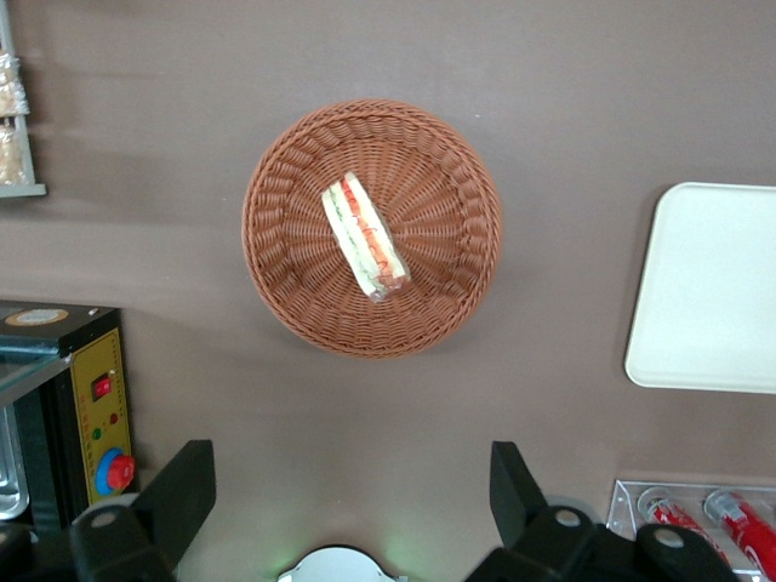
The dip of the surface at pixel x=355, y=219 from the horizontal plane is 41 deg.
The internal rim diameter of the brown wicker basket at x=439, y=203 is 275 mm.
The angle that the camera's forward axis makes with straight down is 15 deg.
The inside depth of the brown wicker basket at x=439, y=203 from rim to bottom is 44 mm.
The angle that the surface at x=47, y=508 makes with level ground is 1 deg.
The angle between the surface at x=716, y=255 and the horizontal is 0 deg.
